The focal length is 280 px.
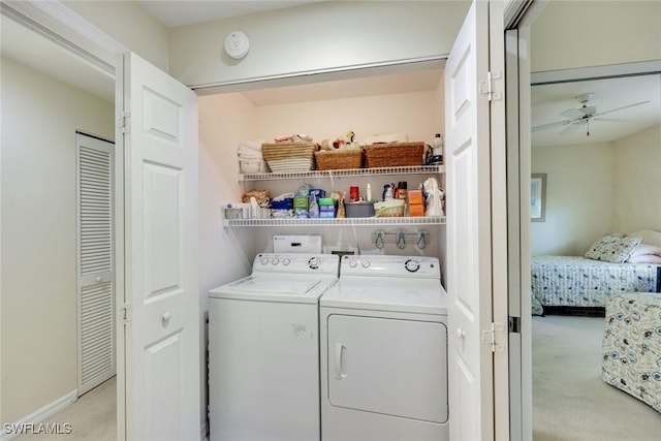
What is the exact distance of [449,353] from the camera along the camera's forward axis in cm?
137

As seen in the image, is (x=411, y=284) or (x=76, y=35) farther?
(x=411, y=284)

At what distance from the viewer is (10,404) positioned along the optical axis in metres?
1.72

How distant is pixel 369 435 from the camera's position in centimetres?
156

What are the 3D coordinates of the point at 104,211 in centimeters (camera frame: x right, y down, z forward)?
(-176, -7, 217)

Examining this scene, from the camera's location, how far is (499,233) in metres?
0.89

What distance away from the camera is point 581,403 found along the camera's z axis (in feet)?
5.64

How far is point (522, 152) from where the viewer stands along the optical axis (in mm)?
1109

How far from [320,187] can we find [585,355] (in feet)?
7.17

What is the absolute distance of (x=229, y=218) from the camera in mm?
2133

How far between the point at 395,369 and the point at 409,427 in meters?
0.31

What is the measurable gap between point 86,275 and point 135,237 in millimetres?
1405

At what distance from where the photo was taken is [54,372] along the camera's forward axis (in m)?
1.94

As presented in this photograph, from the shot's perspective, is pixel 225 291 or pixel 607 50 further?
pixel 225 291

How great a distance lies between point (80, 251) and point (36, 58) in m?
1.27

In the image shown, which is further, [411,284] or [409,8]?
[411,284]

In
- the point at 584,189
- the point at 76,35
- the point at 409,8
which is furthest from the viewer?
the point at 584,189

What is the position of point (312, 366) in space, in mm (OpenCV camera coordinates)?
(-106, 854, 1631)

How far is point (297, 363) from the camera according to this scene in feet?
5.40

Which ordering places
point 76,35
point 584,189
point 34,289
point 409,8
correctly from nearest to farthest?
point 76,35
point 409,8
point 584,189
point 34,289

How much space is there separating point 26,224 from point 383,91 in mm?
2682

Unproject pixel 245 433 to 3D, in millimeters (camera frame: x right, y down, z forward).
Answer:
(-529, 1321, 1728)

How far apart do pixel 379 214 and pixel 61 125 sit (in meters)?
2.30
